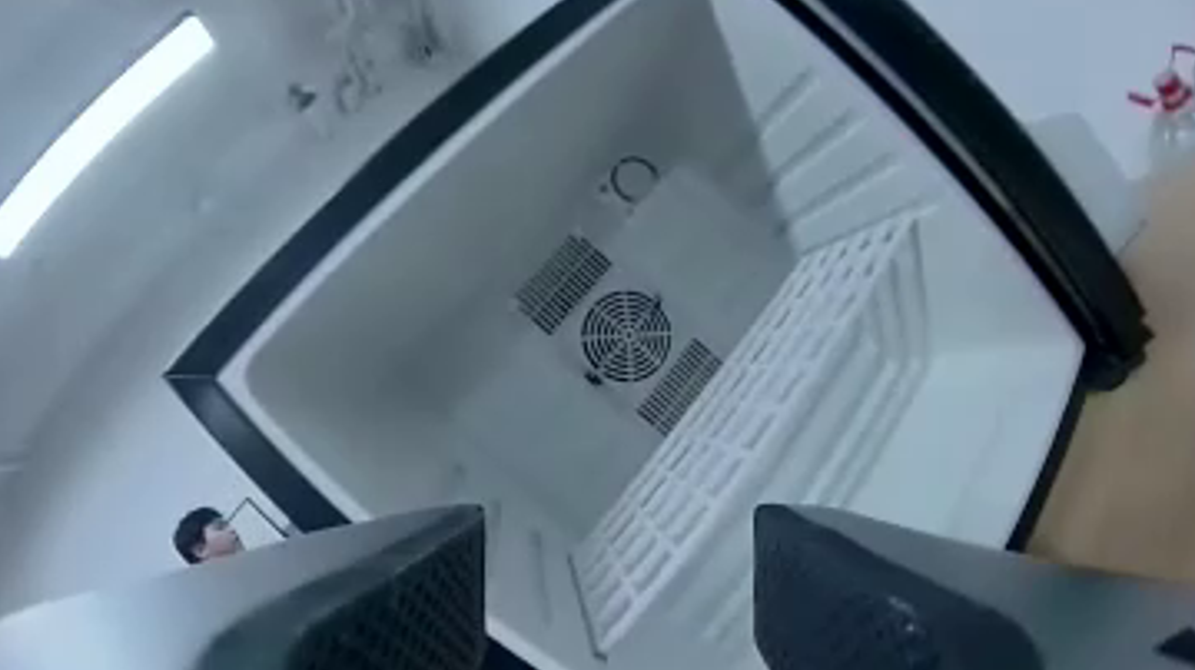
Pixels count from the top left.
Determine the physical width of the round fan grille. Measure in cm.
8.2cm, roughly.
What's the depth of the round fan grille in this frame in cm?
44.9cm.
